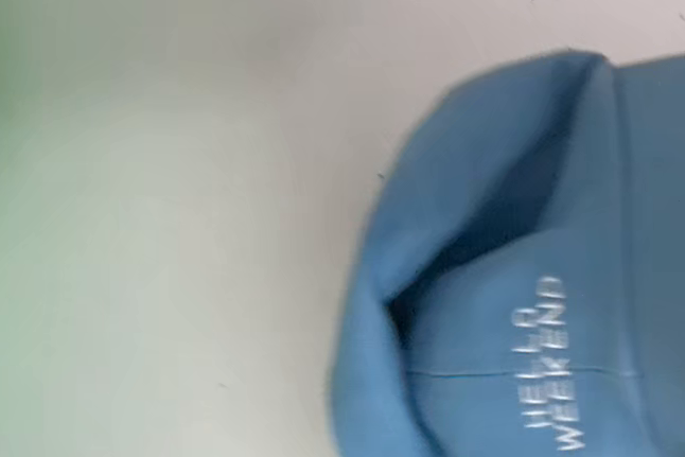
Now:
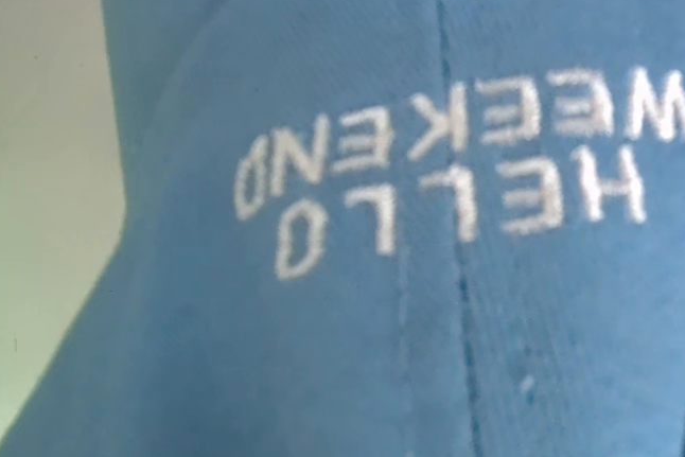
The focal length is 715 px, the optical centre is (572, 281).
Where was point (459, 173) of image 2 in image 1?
moved
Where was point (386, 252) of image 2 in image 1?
moved
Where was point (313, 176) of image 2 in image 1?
moved
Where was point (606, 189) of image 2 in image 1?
moved
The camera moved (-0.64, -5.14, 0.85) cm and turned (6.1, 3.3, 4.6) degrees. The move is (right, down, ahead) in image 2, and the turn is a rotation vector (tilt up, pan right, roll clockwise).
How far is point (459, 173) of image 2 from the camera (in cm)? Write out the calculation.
Match in image 1: it moved, so can't triangulate
Depth by eye ≈ 7.0 cm
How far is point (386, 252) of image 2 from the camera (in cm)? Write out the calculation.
Match in image 1: it moved, so can't triangulate
Depth by eye ≈ 6.7 cm
